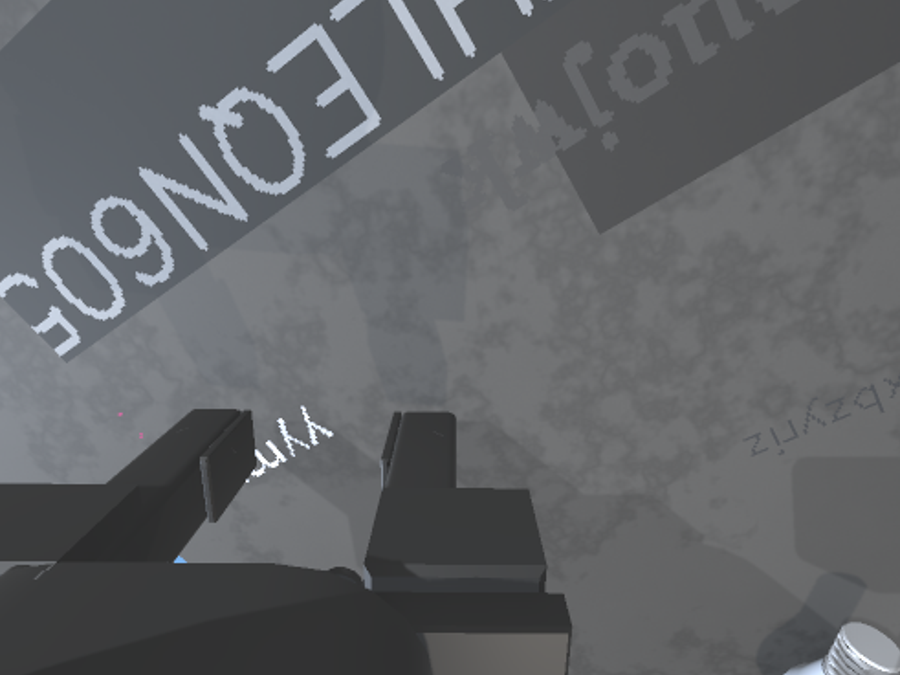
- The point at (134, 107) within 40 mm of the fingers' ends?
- nope
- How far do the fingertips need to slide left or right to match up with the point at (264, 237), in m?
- 0.013 m left
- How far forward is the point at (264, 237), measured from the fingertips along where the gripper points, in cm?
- roughly 1.1 cm
